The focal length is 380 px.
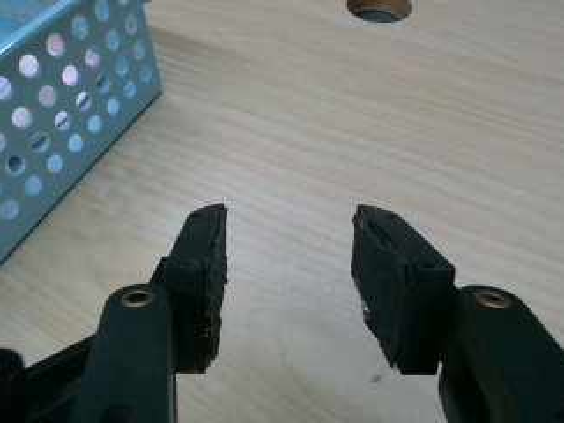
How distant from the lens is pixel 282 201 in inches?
7.76

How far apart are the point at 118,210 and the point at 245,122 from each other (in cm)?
8.8

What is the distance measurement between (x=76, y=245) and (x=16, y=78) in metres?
0.079

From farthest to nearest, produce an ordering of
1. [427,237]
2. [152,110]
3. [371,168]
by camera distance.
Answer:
[152,110], [371,168], [427,237]

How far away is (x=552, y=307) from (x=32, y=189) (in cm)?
23.9

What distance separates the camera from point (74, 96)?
17.2 centimetres

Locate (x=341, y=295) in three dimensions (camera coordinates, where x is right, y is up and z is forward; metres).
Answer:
(0.026, -0.037, 0.171)

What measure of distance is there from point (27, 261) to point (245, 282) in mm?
106

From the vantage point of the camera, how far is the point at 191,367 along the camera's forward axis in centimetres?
7.7

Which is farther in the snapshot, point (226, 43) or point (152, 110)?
point (226, 43)

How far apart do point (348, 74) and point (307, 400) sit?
0.637ft

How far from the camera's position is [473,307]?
0.068 metres

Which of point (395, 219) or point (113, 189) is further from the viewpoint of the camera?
point (113, 189)

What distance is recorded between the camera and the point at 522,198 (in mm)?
202

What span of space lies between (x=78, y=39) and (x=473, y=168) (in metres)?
0.205

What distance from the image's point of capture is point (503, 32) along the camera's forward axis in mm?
277

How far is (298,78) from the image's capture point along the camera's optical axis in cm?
24.9

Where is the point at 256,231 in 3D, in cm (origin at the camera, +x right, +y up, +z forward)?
(-1.3, -1.0, 18.7)

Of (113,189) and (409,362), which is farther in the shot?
(113,189)

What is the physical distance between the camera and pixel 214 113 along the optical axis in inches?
9.08

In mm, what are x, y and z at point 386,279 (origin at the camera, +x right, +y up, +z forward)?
(22, -14, 83)

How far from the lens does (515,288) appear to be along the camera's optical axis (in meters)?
0.176

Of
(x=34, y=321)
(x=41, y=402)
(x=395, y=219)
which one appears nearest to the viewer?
(x=41, y=402)
